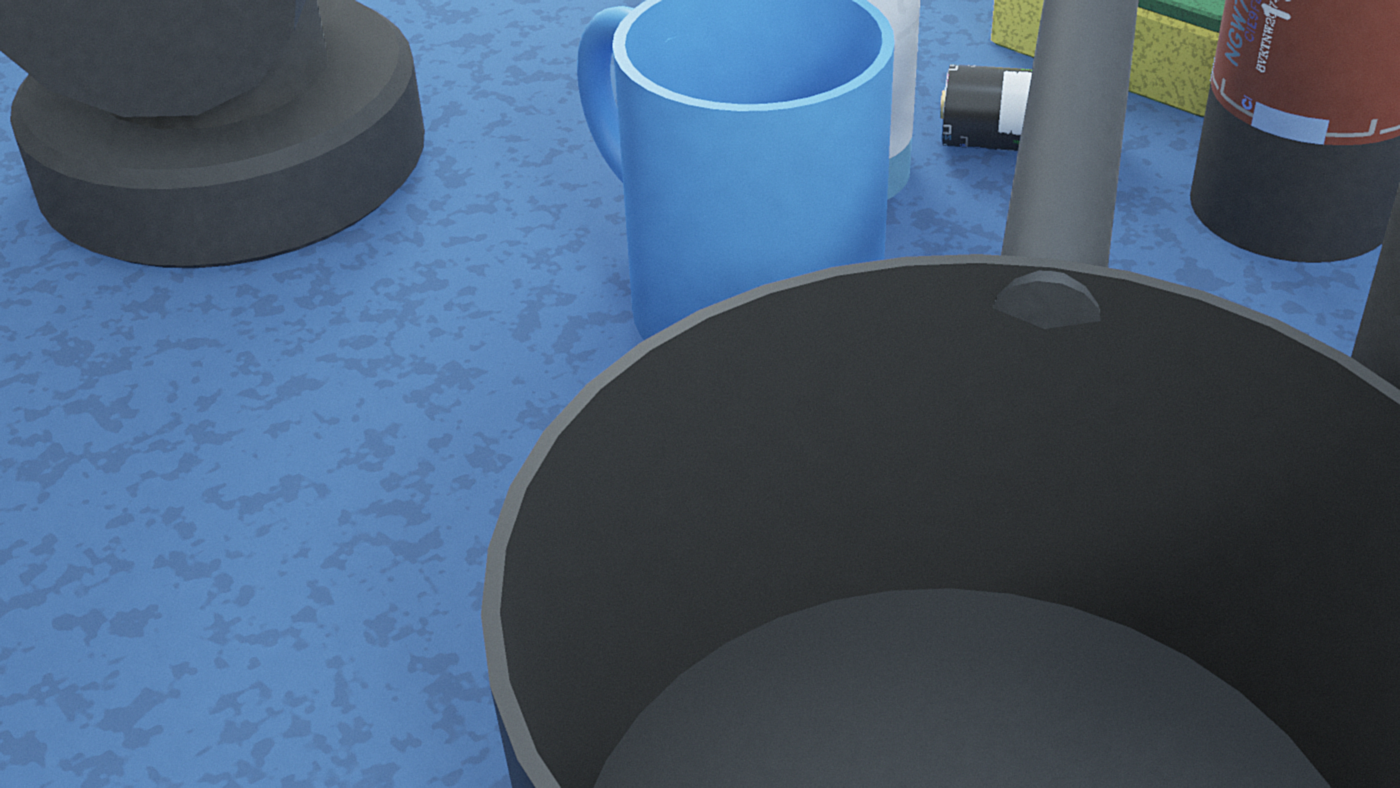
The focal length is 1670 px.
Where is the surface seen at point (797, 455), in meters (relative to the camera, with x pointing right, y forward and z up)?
(0.021, 0.355, -0.013)

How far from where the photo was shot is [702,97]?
0.47 meters

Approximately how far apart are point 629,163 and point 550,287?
0.224 feet

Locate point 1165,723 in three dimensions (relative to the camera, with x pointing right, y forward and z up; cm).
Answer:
(9.9, 35.7, -7.0)

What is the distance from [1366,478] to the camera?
308mm

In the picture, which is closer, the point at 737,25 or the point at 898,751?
the point at 898,751

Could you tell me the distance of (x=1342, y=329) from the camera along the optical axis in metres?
0.46

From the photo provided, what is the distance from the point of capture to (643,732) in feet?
1.18

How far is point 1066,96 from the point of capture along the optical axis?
36.2cm

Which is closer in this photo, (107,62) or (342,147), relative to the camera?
(107,62)

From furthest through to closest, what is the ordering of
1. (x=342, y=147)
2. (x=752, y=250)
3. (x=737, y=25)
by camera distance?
1. (x=342, y=147)
2. (x=737, y=25)
3. (x=752, y=250)

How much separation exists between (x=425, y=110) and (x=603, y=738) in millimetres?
287

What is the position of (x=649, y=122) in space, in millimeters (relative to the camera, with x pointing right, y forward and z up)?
(-13, 414, 67)

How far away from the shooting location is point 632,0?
0.63 metres

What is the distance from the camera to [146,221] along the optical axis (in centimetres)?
48.9

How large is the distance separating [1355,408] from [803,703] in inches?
5.14

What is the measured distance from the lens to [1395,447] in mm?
299

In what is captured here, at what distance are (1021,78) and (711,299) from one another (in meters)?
0.15

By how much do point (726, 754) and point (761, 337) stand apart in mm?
91

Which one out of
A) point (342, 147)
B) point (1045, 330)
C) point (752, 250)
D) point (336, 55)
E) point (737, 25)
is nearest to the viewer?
point (1045, 330)

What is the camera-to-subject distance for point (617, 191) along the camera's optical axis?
52.8 centimetres

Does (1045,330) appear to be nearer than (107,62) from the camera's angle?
Yes

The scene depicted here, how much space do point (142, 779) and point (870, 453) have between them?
17.1cm
